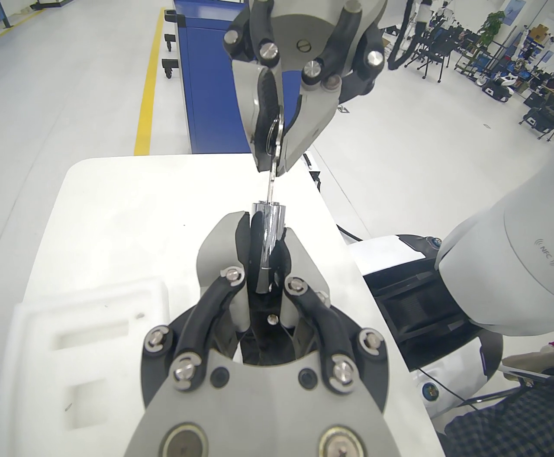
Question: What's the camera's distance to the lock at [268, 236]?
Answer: The lock at [268, 236] sits about 10.9 centimeters away.

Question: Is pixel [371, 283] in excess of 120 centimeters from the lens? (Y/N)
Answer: N

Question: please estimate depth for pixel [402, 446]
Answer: Somewhere near 27.0 centimeters.

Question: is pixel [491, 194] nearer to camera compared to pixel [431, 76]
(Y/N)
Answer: Y

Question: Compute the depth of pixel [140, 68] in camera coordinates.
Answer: About 211.7 centimeters from the camera.

